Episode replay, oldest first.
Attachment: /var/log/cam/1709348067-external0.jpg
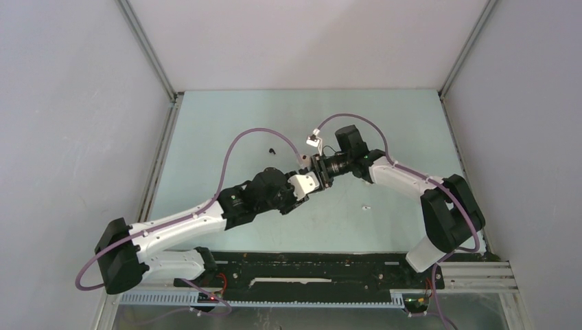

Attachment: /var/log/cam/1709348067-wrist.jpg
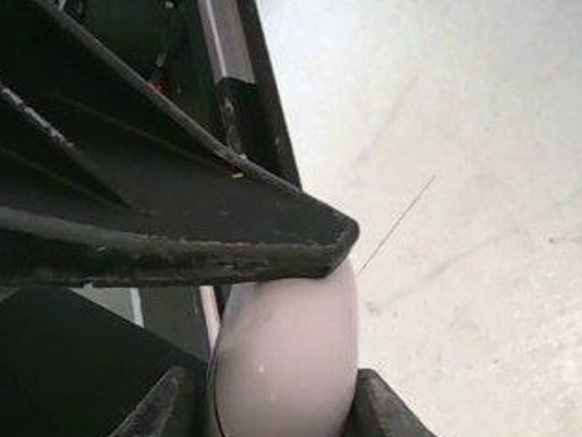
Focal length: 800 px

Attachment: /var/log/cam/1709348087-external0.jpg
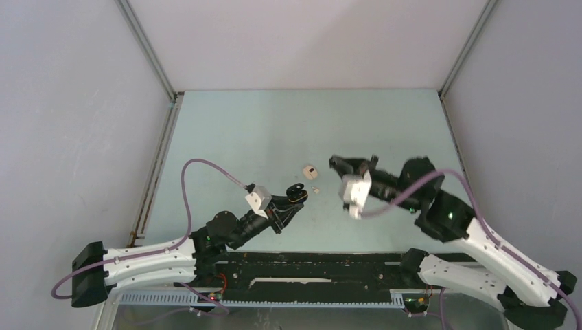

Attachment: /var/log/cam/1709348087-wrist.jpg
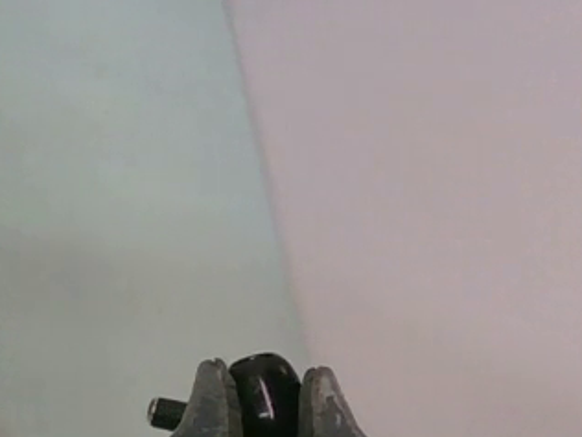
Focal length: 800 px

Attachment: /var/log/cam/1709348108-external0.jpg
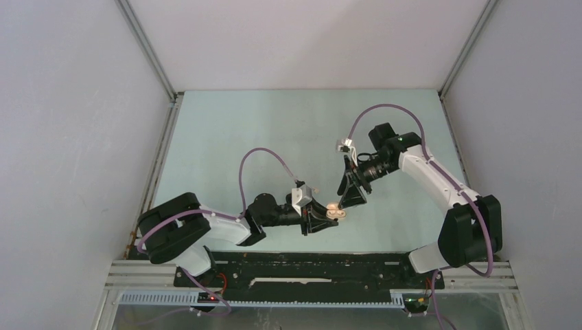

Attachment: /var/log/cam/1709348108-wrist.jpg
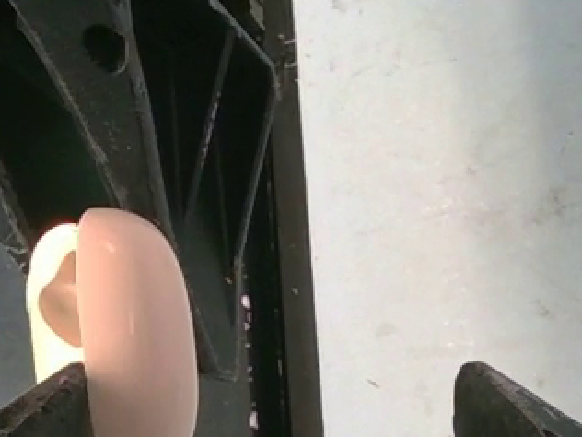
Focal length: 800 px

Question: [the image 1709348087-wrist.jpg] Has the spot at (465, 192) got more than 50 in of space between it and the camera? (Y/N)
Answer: N

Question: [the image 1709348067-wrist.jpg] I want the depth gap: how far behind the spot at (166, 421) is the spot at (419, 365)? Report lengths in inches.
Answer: 8.0 in farther.

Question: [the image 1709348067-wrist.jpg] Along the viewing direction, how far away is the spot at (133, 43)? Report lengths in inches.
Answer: 17.9 in, roughly.

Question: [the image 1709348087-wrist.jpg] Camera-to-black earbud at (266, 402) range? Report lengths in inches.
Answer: Roughly 5.3 in from the viewpoint.

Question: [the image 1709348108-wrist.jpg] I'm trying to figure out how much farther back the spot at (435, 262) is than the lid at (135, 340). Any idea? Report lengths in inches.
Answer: The spot at (435, 262) sits 7.1 in further back.

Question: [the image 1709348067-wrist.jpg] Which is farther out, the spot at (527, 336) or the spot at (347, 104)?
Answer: Farther: the spot at (347, 104)

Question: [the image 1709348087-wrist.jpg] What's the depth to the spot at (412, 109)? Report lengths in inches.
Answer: The depth is 32.6 in.

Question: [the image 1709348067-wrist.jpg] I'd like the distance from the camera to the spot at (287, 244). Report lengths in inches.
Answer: Approximately 5.1 in.

